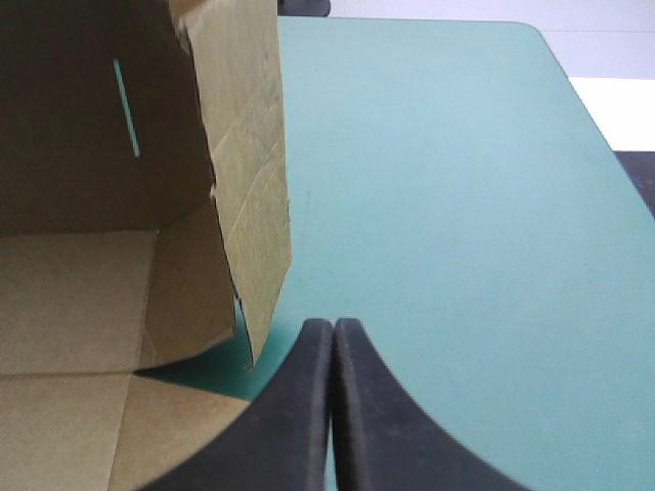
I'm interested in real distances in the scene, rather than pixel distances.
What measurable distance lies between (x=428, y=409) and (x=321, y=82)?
39.6 centimetres

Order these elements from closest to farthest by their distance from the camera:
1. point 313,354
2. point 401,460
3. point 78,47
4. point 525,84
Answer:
point 401,460 < point 313,354 < point 78,47 < point 525,84

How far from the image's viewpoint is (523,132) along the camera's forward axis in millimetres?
535

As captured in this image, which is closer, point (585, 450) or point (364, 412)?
point (364, 412)

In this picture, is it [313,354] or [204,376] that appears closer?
[313,354]

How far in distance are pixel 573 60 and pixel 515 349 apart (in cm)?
231.0

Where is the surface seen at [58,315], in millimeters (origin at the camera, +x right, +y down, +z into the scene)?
(-189, 66, 361)

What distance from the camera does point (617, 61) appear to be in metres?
2.29

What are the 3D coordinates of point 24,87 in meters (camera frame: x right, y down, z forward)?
(-0.176, -0.078, 0.297)

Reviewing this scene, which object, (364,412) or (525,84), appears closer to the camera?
(364,412)

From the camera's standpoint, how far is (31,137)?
325mm

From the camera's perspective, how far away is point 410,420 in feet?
0.25

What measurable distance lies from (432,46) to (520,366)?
450 mm

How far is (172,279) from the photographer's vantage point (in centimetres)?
36.4

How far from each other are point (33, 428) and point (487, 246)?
0.35 metres

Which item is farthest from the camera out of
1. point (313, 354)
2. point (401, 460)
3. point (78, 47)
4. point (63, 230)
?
point (63, 230)

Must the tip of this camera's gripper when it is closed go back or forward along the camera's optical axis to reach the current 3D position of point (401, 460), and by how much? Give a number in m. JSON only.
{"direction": "back", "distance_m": 0.056}

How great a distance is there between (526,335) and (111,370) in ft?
0.94

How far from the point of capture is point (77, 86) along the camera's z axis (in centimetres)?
30.0

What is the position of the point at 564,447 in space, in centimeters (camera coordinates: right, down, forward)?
(14.6, 13.8, 31.2)

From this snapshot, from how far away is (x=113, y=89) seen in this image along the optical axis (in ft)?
0.99

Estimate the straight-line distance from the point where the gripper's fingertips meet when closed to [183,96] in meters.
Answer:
0.23

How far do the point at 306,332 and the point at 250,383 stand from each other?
24.5cm

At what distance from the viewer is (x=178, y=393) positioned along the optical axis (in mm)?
327

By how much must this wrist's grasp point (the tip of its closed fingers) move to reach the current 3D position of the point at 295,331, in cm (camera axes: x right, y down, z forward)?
(-2.4, 4.7, 23.9)

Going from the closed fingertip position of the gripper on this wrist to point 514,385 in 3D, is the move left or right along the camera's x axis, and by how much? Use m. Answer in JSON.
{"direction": "right", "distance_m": 0.124}

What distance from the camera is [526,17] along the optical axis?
2.57 meters
